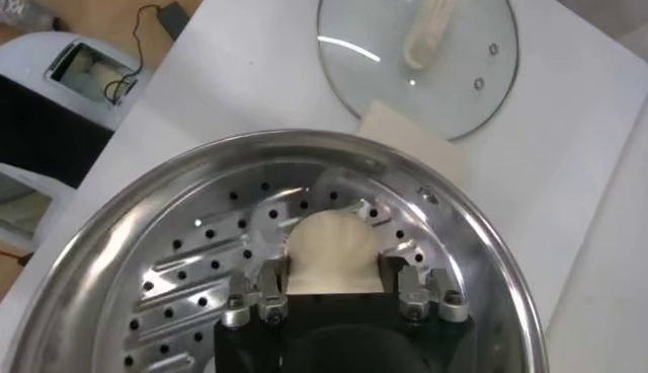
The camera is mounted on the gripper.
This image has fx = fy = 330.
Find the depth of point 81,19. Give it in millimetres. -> About 1110 mm.
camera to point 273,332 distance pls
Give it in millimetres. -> About 146 mm.
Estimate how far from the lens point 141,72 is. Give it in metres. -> About 0.945 m.
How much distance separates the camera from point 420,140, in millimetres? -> About 426 mm.
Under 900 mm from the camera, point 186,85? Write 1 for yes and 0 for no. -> 1
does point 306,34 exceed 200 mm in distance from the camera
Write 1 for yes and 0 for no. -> 1
